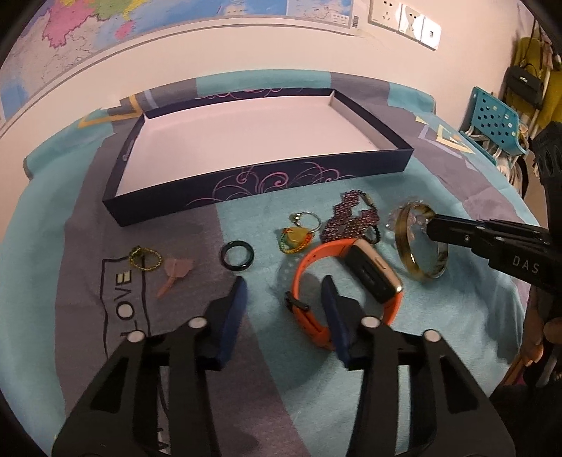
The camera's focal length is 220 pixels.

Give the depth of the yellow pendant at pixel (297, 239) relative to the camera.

14.1cm

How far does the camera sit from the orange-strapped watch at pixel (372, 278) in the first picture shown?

11.8cm

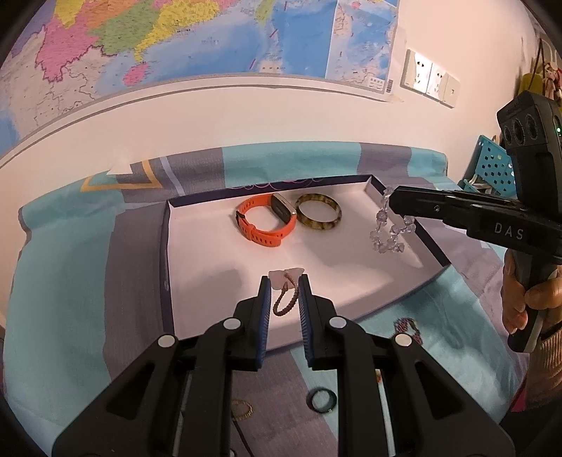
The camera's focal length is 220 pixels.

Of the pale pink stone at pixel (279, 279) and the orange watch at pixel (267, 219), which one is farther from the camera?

the orange watch

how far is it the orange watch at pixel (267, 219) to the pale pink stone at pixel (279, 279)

13.5cm

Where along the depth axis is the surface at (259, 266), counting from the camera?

21.3cm

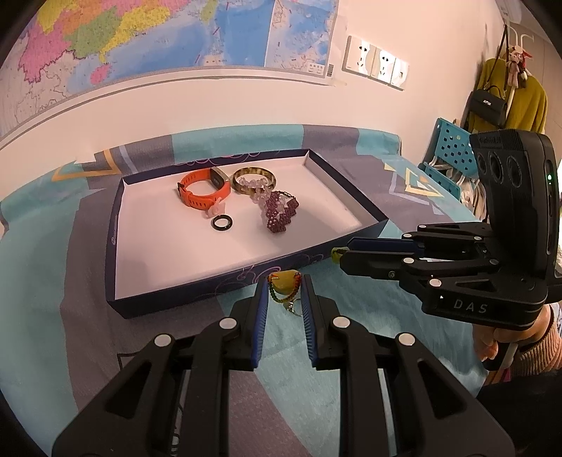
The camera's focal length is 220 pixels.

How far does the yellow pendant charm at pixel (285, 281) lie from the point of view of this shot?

12.3cm

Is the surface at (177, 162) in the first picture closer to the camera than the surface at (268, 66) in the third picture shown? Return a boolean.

true

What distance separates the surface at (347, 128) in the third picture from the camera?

46.8cm

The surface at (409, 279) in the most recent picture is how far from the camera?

10.9cm

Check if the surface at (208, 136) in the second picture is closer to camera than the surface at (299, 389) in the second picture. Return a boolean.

false

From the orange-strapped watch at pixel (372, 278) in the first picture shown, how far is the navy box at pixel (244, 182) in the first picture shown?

11.2cm

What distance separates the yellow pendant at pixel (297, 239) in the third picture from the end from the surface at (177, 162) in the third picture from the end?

15.0cm

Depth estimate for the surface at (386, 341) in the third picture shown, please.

7.1cm

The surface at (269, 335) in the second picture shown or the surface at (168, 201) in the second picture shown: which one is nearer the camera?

the surface at (269, 335) in the second picture shown

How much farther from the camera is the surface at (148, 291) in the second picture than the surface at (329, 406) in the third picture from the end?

8.9cm

